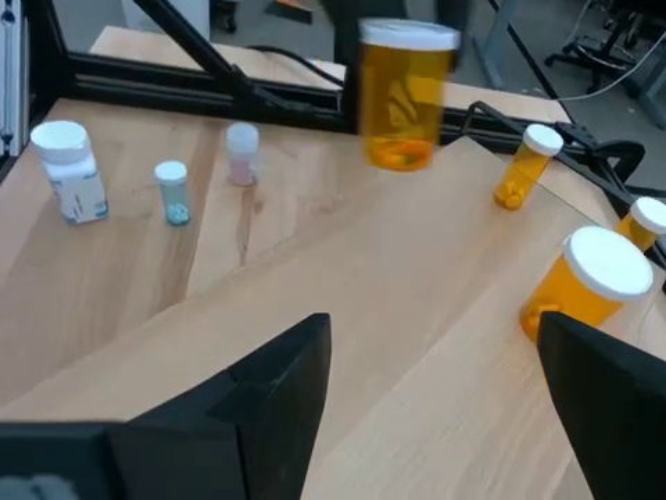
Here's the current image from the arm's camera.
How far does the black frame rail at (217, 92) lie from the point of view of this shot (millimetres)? 569
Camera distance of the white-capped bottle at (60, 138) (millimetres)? 364
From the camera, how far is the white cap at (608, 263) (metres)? 0.22
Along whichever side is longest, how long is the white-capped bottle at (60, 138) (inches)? 4
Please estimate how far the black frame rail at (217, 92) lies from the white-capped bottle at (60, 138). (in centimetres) 24
